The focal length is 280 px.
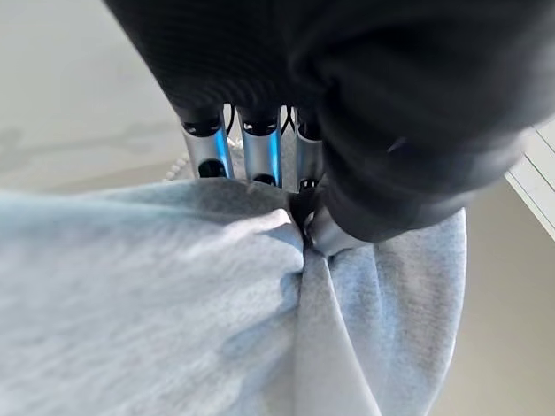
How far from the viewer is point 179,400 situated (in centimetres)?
10.4

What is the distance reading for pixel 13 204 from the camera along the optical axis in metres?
0.086

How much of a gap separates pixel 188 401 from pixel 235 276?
52 mm

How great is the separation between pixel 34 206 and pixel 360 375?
0.421ft

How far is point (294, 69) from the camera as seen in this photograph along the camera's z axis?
5.9cm

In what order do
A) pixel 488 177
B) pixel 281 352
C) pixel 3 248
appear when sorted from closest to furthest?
1. pixel 488 177
2. pixel 3 248
3. pixel 281 352

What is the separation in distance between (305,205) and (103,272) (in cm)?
7.7

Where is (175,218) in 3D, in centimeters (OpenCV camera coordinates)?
(-3.6, 0.4, 10.0)

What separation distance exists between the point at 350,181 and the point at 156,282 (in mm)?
75

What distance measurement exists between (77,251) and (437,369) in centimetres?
14.1

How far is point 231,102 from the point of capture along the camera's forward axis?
8.1cm

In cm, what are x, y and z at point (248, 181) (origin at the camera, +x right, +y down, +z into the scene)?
(-1.2, -1.1, 11.5)

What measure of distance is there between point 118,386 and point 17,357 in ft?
0.101

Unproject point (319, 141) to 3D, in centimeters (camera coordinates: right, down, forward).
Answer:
(1.8, -2.8, 11.6)

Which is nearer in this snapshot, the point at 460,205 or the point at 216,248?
the point at 460,205

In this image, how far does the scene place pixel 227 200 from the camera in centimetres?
11.3

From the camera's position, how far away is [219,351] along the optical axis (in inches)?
4.35

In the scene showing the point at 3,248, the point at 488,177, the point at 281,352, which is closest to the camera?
the point at 488,177

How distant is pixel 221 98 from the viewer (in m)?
0.080

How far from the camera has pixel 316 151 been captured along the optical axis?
0.387 ft

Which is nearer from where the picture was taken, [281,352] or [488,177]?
[488,177]

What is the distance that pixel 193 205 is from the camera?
0.109 meters

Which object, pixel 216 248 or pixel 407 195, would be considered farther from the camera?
pixel 216 248
